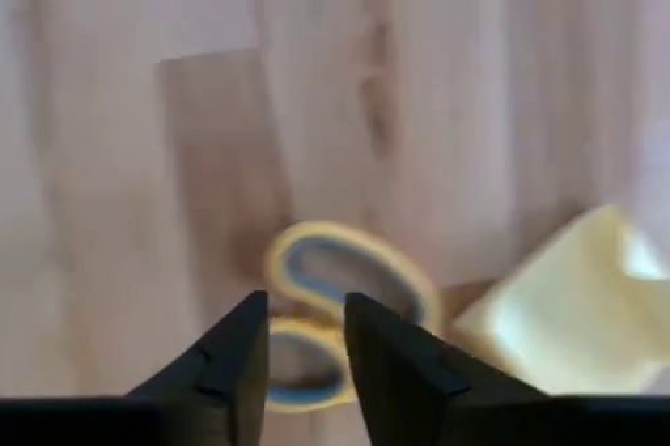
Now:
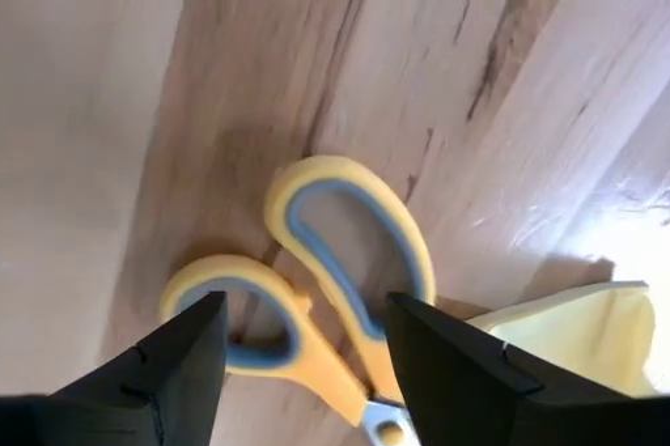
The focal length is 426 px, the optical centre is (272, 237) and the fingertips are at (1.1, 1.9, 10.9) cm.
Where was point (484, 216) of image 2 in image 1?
[439, 213]
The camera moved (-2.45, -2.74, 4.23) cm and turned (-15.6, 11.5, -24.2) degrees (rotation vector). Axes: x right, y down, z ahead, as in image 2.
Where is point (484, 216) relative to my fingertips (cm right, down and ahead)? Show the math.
Match in image 1: (439, 213)
Lens distortion: small
Corrected for the turn = (439, 213) rotated by (15.6, -11.5, 24.2) degrees = (371, 153)
Disparity in x = 371 - 484 = -113 px
Pixels from centre = 371 - 272 = 99 px
Depth = (focal length * move right - pixels from centre * move ahead) / disparity = (426 * (-2.45) - 99 * 4.23) / (-113) = (-1043.7 - 418.77) / (-113) = -1462.47 / (-113) = 12.9 cm
Right of the camera = (x - centre x) * depth / focal length = (484 - 272) * 12.9 / 426 = 6.4 cm
Down from the camera = (y - centre y) * depth / focal length = (216 - 237) * 12.9 / 426 = -0.6 cm
Offset = (right, down, depth) - fingertips = (6.4, -0.6, 12.9) - (1.1, 1.9, 10.9) = (5.3, -2.5, 2.0) cm
If I closed now, would that point be between the fingertips? no
